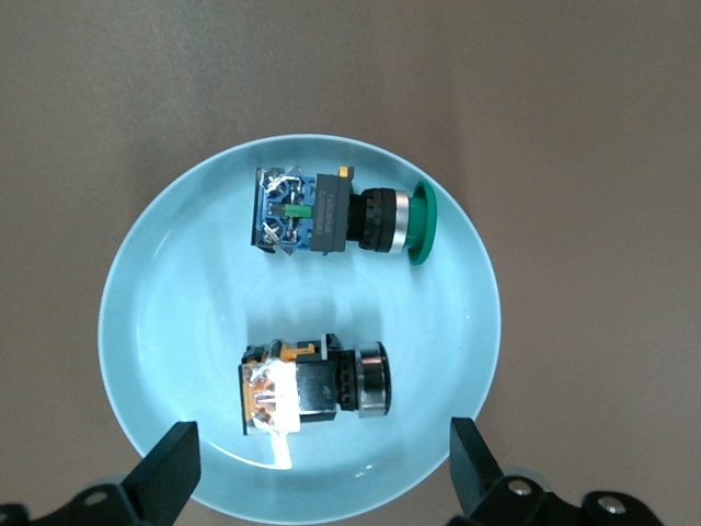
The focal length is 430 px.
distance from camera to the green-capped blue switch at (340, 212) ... 18.1 centimeters
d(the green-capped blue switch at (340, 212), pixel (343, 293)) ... 4.8 centimeters
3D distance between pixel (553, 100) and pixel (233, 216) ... 17.4 centimeters
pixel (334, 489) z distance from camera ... 21.7 centimeters
